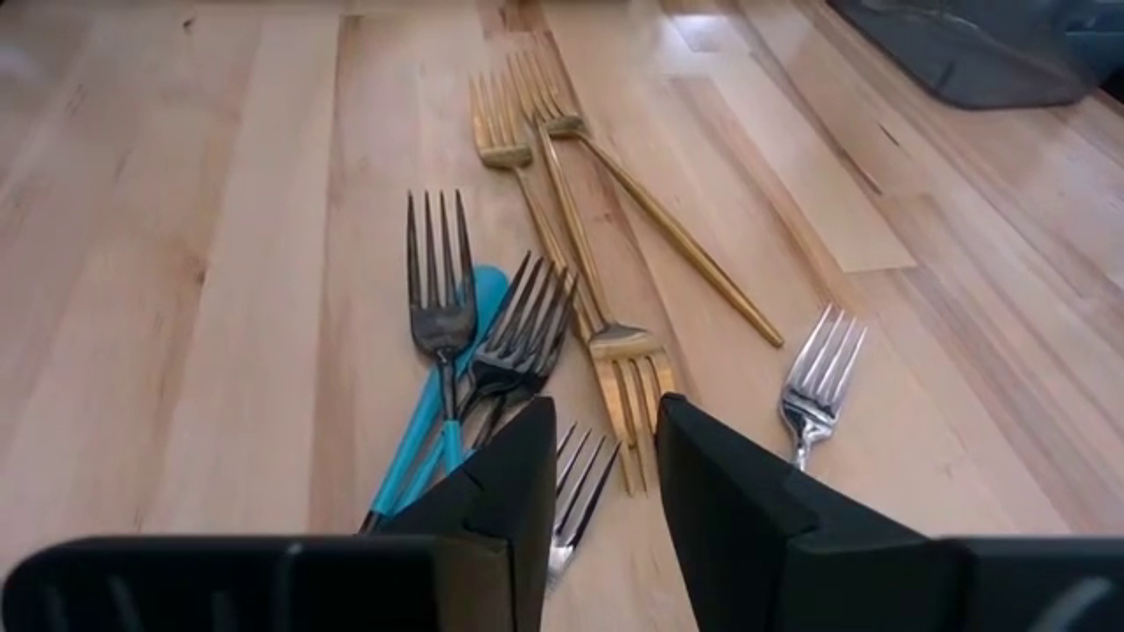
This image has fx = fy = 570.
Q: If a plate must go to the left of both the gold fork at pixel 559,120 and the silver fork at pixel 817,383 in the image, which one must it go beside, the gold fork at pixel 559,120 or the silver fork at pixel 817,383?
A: the gold fork
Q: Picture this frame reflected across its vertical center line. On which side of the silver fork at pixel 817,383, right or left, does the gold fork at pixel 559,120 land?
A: right
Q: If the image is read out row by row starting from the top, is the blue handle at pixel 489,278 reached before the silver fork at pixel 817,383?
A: yes
